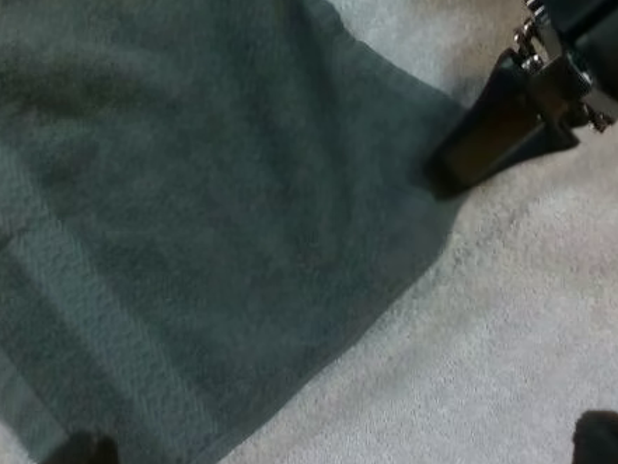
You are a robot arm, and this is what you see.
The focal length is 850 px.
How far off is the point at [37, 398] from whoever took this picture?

Around 385 mm

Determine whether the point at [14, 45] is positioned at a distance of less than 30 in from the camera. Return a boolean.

True

